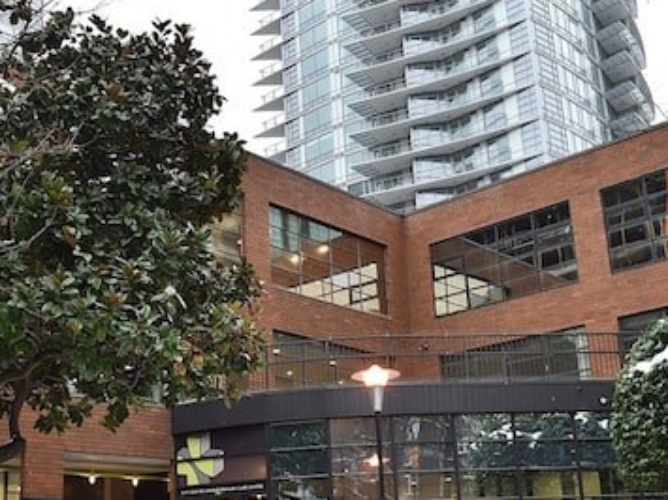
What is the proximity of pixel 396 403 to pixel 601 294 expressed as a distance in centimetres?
867

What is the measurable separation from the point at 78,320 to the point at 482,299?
21.6 meters

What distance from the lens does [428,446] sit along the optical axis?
2027cm

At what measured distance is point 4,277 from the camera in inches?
336

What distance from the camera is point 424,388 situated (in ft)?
67.2

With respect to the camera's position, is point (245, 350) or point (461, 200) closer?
point (245, 350)

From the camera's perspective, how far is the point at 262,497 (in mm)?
19910

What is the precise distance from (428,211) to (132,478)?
13.3 meters

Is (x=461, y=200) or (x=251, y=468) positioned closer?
(x=251, y=468)

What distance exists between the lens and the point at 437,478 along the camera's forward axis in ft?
66.1

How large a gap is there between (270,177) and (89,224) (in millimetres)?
17179

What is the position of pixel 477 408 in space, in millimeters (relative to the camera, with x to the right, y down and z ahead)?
(3187, 3570, 20422)

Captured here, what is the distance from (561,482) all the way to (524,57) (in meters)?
66.2

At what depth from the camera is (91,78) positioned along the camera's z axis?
1059 cm

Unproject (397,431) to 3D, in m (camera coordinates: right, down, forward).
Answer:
(1.43, 4.07, 20.25)

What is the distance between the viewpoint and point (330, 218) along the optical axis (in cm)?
2852

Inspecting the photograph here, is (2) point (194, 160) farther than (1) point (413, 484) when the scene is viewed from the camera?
No

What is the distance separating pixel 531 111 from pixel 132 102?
238 feet

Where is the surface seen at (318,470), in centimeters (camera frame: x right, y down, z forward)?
(-33, 492, 1992)

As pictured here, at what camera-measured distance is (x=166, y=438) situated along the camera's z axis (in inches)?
859

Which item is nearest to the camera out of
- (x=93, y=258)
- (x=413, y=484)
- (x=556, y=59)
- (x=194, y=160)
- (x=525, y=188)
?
(x=93, y=258)

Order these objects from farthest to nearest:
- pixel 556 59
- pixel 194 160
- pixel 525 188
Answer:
pixel 556 59 > pixel 525 188 > pixel 194 160

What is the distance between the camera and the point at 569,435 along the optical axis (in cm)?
2090
